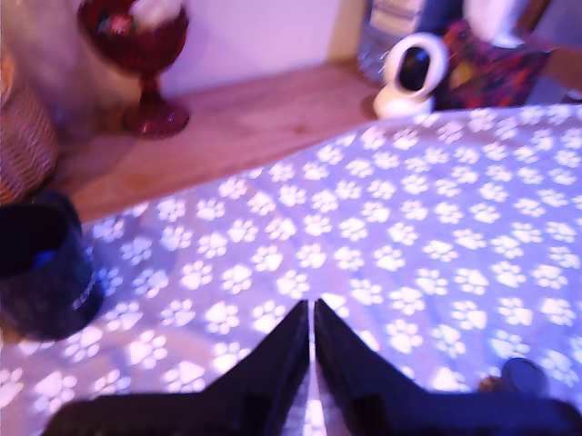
| farther from camera (the point at column 546, row 155 vs the point at column 149, row 225) | point at column 546, row 155 |
| the point at column 78, row 130 observed depth (inches) | 23.1 |
| the point at column 360, row 166 / the point at column 450, row 328 distance (inches) | 10.1 |
| the point at column 524, row 338 distance from viewpoint (inches) | 15.7 |
| further back: the point at column 450, row 328 or the point at column 360, row 166 | point at column 360, row 166 |
